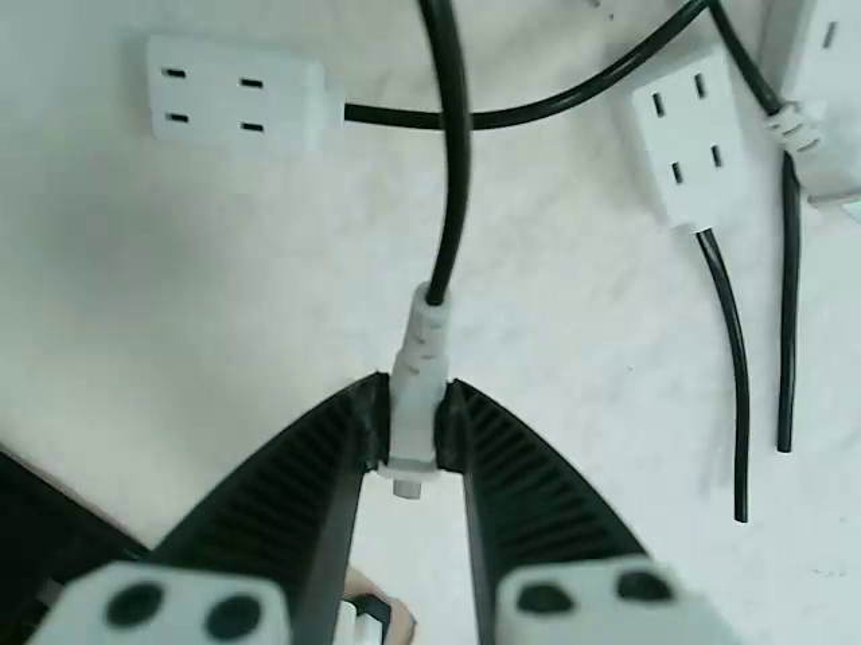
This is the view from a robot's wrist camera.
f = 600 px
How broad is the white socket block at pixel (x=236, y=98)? 3.1 centimeters
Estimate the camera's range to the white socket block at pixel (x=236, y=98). 18.9 centimeters
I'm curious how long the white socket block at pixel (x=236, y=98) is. 5.9 centimeters
